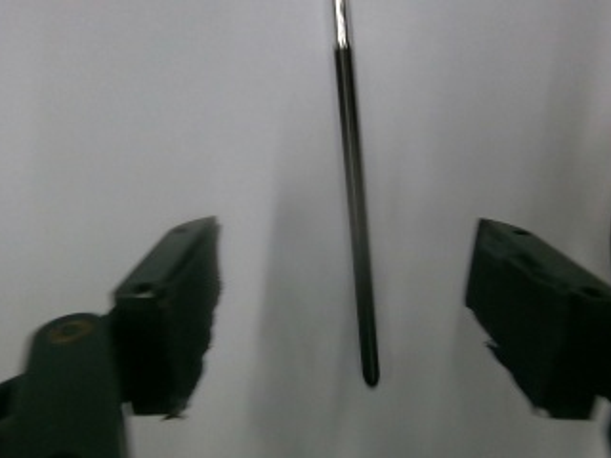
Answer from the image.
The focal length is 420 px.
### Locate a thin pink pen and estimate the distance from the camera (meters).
Not in view.

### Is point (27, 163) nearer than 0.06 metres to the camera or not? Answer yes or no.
No.

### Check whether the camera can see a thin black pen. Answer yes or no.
Yes.

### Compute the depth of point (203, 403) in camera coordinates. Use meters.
0.147 metres.

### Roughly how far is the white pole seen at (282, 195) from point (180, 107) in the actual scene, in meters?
Not in view.

